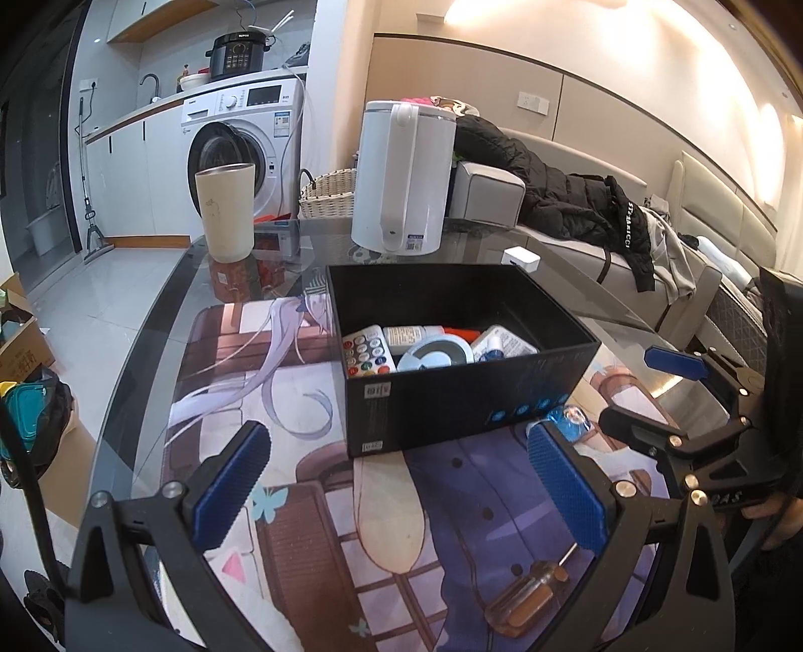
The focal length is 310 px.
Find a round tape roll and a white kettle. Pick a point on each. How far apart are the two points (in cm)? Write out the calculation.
Round tape roll: pixel (435, 354), depth ≈ 21.6 cm
White kettle: pixel (399, 176), depth ≈ 32.3 cm
Offset across the image ≈ 19.8 cm
Depth offset = 32.3 - 21.6 = 10.7 cm
Distance = √(offset across the image² + depth offset²) = √(19.8² + 10.7²) = 22.5 cm
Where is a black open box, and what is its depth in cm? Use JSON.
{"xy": [467, 406], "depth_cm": 17.7}
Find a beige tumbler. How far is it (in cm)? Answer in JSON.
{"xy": [226, 211], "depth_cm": 32.5}
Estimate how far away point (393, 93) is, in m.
1.252
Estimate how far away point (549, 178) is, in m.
1.076
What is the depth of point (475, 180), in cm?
83.1
